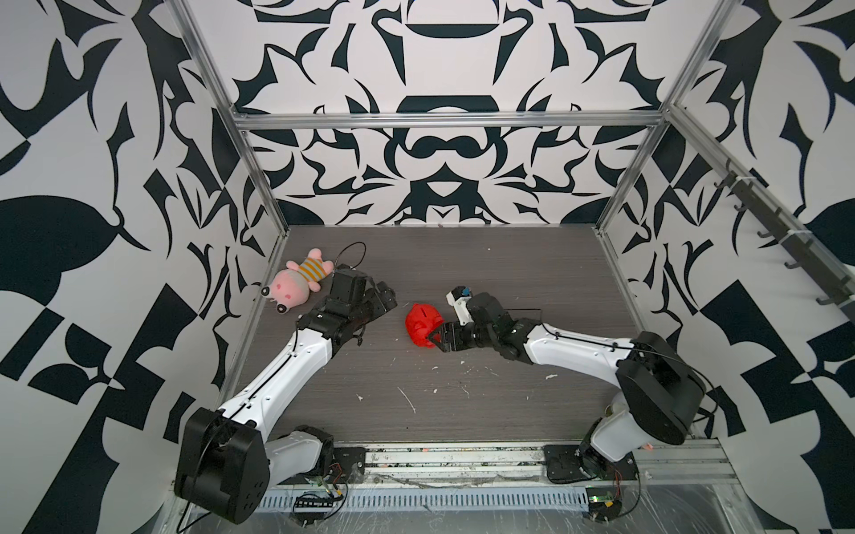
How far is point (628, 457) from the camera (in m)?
0.76
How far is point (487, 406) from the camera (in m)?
0.84
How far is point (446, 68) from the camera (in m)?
0.86
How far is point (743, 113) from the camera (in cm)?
72.2
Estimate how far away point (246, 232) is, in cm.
104.8
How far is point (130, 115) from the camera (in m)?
0.63
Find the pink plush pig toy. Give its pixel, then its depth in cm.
(289, 287), 96.8 cm
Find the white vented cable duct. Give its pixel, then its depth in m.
(357, 499), 0.716 m
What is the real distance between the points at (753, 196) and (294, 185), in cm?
118.9
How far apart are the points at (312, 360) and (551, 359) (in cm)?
40.3
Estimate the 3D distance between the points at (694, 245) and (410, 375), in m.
0.80
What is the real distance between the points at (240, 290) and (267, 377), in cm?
63.7
